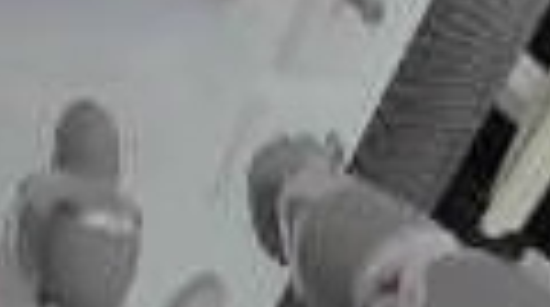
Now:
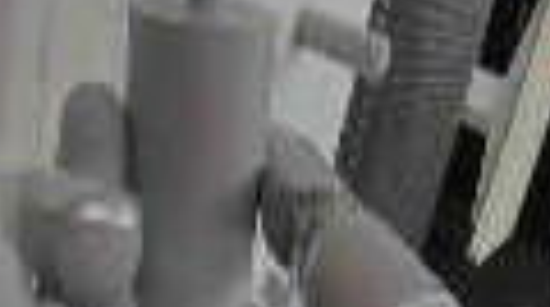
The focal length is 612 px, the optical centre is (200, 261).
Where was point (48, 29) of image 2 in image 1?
out of view
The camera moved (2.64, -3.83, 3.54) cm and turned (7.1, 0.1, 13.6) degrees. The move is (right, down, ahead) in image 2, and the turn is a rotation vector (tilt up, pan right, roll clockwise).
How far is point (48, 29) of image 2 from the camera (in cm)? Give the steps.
Same point in image 1: out of view, so can't triangulate
Estimated depth ≈ 16.4 cm
